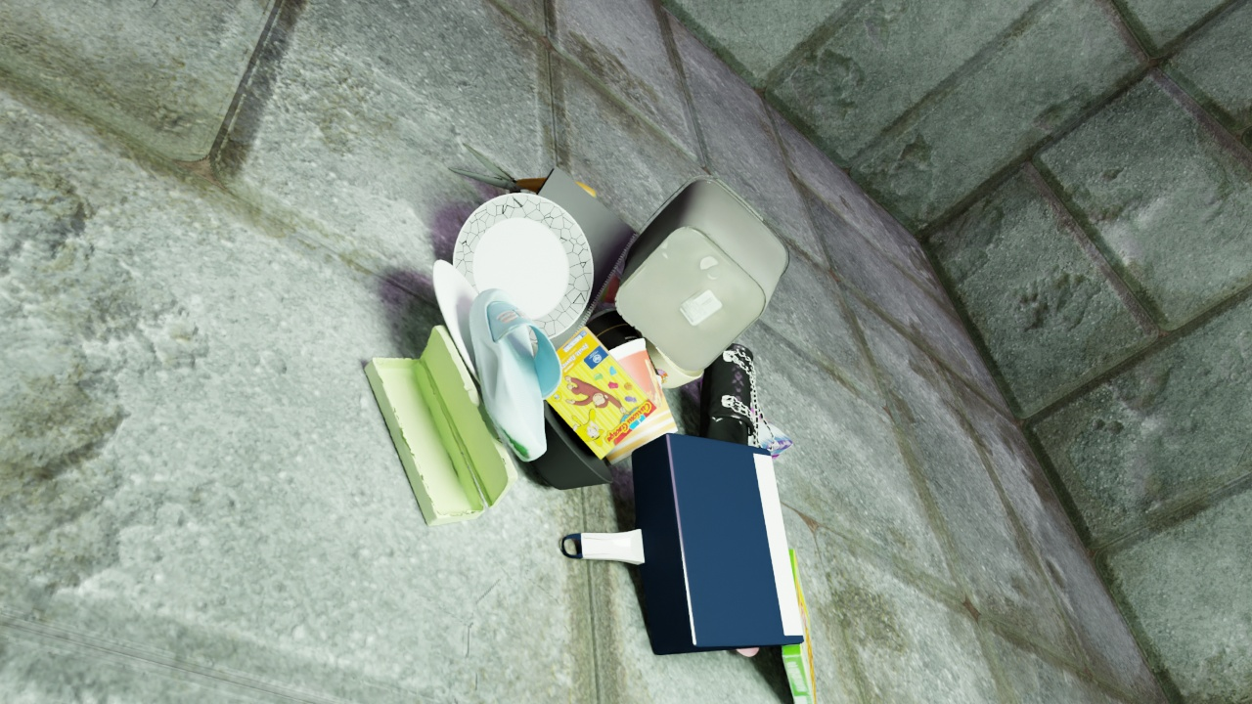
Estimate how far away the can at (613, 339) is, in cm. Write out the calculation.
Opposite edges: (592, 316), (660, 390)
Actual span ≈ 13.8 cm
Span in pixels = √((660 - 592)² + (390 - 316)²) = 100 px
Focal length ≈ 900 px
Depth = focal length · actual span / span in pixels = 900 · 13.8 / 100 = 124.2 cm
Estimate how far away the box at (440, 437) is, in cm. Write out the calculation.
Opposite edges: (395, 358), (476, 518)
Actual span ≈ 17.8 cm
Span in pixels = √((476 - 395)² + (518 - 358)²) = 179 px
Depth = focal length · actual span / span in pixels = 900 · 17.8 / 179 = 89.5 cm
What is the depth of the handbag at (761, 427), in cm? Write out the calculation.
Opposite edges: (726, 393), (777, 458)
Actual span ≈ 13.0 cm
Span in pixels = √((777 - 726)² + (458 - 393)²) = 83 px
Depth = focal length · actual span / span in pixels = 900 · 13.0 / 83 = 141.0 cm
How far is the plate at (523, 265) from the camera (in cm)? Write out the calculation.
Opposite edges: (466, 218), (590, 298)
Actual span ≈ 18.7 cm
Span in pixels = √((590 - 466)² + (298 - 218)²) = 148 px
Depth = focal length · actual span / span in pixels = 900 · 18.7 / 148 = 113.7 cm
